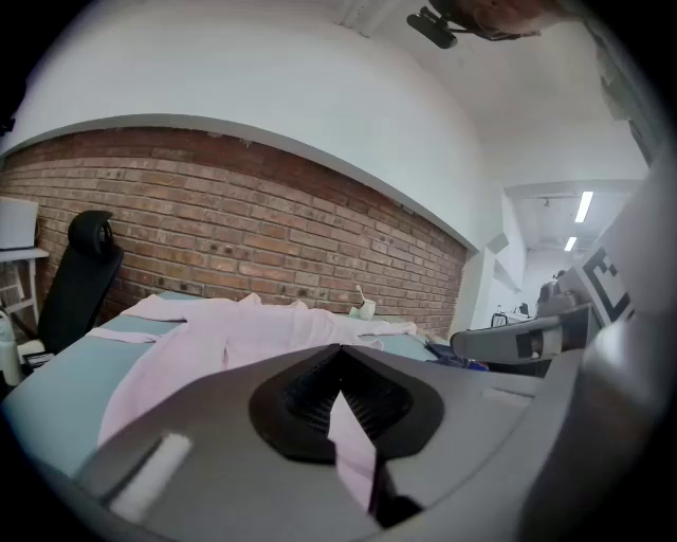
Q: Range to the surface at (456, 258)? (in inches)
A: 50.2 inches
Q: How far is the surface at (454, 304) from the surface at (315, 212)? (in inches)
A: 60.5 inches
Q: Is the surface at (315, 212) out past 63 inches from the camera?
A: no
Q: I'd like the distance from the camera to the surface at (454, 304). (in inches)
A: 53.1 inches
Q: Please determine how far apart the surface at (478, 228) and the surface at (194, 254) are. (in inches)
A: 79.8 inches
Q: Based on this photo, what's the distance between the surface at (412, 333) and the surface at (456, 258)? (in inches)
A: 41.1 inches
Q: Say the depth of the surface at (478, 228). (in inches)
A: 46.3 inches
